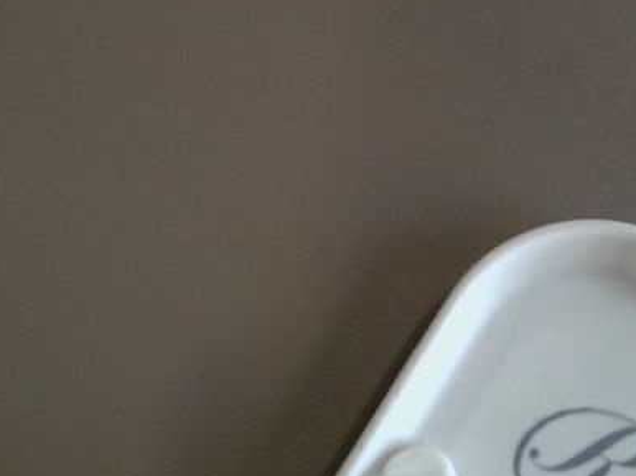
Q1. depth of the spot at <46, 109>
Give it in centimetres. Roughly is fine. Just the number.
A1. 20

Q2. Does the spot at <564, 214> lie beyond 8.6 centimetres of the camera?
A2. yes

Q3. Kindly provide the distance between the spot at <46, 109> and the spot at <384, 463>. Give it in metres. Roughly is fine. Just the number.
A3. 0.12

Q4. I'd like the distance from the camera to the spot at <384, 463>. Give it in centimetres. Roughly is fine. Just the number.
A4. 16

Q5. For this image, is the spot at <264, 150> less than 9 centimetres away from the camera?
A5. no

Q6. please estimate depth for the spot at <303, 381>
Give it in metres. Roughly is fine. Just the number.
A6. 0.17

